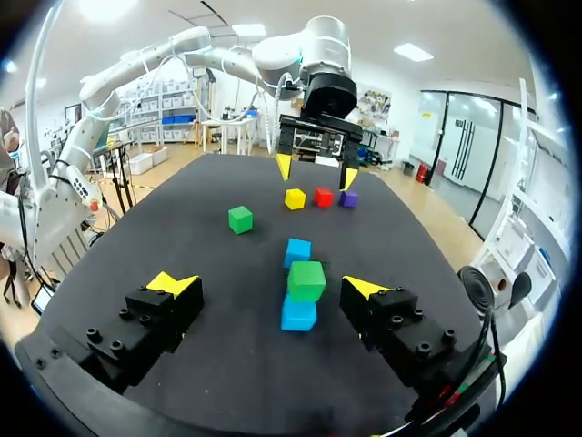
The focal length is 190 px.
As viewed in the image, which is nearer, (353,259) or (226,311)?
(226,311)

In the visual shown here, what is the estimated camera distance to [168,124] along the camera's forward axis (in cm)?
372.8

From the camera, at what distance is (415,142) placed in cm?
386.9

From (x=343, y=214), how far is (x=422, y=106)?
5.289 m

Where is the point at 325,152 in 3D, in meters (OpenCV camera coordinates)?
(0.663, -0.844, 2.592)

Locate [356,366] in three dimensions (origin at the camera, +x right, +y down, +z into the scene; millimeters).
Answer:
(80, 157, 136)

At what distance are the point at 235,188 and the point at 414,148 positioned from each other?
529.4cm

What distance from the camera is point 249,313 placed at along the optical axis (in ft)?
0.618

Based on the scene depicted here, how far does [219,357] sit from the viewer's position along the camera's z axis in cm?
13.8

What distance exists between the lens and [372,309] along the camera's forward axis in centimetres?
6.5

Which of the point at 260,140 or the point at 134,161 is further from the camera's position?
the point at 260,140

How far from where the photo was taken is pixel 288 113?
3814mm

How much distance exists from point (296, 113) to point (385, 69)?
2.605 metres

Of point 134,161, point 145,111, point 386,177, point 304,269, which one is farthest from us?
point 145,111

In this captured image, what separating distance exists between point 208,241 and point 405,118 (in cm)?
530.7

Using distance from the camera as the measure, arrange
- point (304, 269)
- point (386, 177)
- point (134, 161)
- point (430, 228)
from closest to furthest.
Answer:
point (304, 269)
point (430, 228)
point (134, 161)
point (386, 177)

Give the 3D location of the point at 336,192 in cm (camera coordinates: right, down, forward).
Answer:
(15.1, -5.1, 48.8)

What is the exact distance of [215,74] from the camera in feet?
11.195

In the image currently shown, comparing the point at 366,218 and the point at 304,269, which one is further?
the point at 366,218

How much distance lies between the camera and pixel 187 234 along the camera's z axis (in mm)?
288

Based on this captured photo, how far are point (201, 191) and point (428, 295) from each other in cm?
49.3

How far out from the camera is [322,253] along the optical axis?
0.941ft

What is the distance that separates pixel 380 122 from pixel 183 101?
186.31 inches
